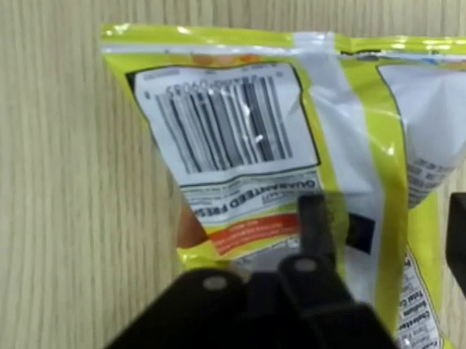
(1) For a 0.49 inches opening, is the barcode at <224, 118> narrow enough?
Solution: No
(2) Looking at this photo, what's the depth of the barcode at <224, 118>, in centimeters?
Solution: 15.6
